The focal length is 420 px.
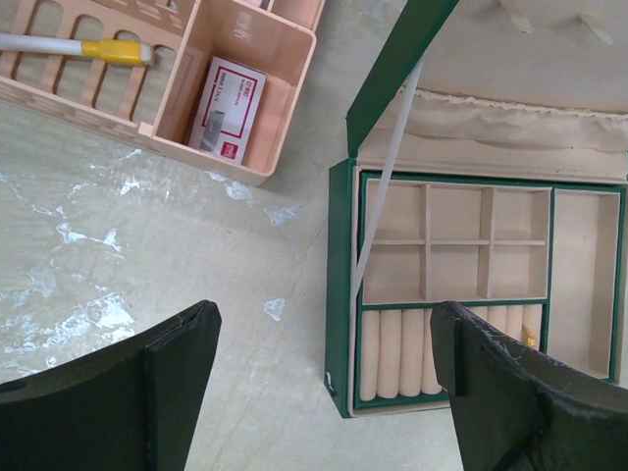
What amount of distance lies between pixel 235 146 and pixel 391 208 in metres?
0.114

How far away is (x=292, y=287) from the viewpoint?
323 mm

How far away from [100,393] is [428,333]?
241mm

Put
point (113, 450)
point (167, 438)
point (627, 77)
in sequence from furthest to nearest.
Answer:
point (627, 77) → point (167, 438) → point (113, 450)

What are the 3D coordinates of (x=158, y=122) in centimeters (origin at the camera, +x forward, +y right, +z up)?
(21.8, -7.7, 5.6)

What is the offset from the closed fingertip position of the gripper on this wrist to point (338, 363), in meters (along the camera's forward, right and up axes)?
(0.139, 0.011, -0.061)

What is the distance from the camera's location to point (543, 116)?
0.789 feet

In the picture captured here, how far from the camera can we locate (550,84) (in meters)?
0.216

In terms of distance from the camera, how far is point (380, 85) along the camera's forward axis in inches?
8.23

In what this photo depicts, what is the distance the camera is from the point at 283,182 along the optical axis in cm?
31.9

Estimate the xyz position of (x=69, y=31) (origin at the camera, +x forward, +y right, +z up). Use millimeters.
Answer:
(288, -158, 132)

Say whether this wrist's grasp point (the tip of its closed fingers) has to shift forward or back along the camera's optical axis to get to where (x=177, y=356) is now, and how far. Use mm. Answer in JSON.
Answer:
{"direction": "back", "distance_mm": 36}

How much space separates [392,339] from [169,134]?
188 mm

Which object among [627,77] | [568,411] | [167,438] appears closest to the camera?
[568,411]

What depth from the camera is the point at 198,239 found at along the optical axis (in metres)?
0.310

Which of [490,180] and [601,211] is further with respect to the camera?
[601,211]

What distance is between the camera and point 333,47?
32.1cm

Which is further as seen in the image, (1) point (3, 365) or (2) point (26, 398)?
(1) point (3, 365)

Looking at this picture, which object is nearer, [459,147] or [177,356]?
[177,356]

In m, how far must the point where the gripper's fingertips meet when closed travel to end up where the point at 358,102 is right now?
0.145

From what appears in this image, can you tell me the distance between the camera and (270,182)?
317 millimetres

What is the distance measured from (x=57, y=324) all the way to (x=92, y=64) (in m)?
0.174

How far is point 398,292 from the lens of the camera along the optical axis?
0.960ft

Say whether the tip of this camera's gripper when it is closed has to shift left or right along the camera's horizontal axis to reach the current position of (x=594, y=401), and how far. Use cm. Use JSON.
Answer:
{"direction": "right", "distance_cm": 3.8}

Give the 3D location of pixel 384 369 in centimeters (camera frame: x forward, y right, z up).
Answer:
(28.1, 4.8, -9.0)

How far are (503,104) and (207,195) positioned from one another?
0.671 feet
